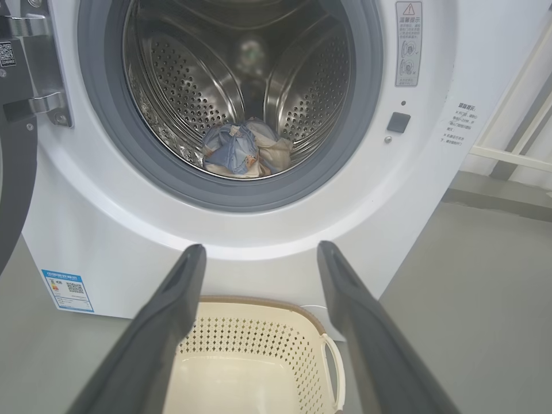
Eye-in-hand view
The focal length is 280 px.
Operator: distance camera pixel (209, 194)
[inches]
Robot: Around 14.5 in.
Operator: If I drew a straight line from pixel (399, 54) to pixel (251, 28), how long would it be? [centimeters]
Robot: 36.3 cm
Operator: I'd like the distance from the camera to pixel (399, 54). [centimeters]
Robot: 27.5 cm, roughly.
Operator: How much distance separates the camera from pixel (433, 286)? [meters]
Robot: Pixel (433, 286) sits about 0.743 m away.
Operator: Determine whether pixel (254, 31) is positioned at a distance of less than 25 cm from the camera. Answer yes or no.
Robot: No.
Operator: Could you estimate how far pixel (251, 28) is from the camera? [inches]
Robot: 20.9 in from the camera.
